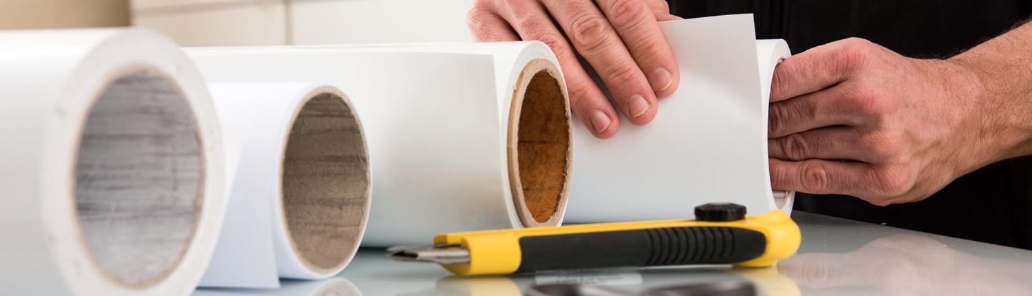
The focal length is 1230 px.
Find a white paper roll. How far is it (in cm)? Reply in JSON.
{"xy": [439, 129], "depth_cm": 58.2}
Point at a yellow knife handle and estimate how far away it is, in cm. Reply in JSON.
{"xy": [629, 244], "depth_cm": 50.9}
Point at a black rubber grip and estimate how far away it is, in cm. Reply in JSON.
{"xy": [640, 248], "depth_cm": 51.0}
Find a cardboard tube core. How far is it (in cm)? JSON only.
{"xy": [138, 178], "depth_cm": 45.2}
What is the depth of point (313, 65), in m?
0.605
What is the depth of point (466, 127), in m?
0.579
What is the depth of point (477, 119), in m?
0.580
